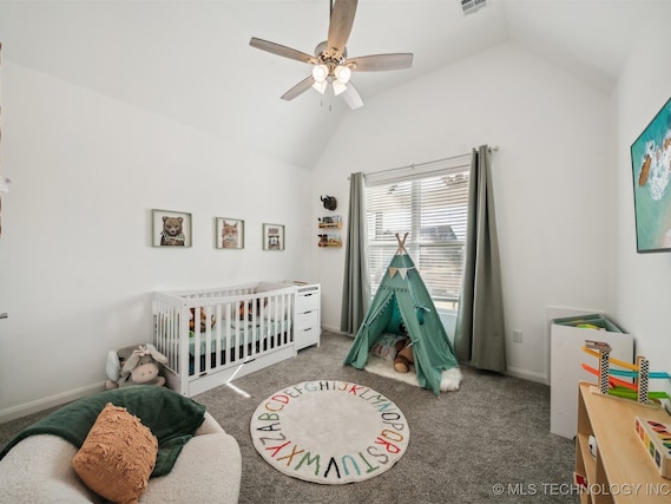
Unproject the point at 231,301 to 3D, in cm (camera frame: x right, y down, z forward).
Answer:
(-96, 46, 261)

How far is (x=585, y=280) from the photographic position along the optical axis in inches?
98.2

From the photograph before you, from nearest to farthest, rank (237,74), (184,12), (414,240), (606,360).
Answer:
(606,360) < (184,12) < (237,74) < (414,240)

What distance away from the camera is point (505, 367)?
109 inches

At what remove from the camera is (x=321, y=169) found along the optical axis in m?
4.31

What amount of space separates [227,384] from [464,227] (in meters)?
2.87

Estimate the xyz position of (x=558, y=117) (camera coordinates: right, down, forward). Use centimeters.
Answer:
(200, -121, 258)

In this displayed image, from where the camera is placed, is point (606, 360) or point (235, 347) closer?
point (606, 360)

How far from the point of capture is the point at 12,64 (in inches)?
76.6

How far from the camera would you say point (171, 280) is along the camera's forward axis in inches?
111

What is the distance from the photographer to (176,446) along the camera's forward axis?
1.26 metres

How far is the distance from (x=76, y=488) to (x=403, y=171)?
3.56 meters

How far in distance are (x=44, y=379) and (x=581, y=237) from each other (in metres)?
4.49

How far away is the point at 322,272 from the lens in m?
4.33

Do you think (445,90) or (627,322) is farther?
(445,90)

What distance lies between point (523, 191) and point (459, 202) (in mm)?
595

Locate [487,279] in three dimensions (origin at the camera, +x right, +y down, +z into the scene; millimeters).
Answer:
(1503, 269, 2844)

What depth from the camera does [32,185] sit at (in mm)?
2043

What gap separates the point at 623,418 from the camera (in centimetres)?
121

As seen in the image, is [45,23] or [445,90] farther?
[445,90]

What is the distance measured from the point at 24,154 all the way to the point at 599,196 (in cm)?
449

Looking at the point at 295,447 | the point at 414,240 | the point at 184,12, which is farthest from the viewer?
the point at 414,240

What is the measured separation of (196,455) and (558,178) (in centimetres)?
334
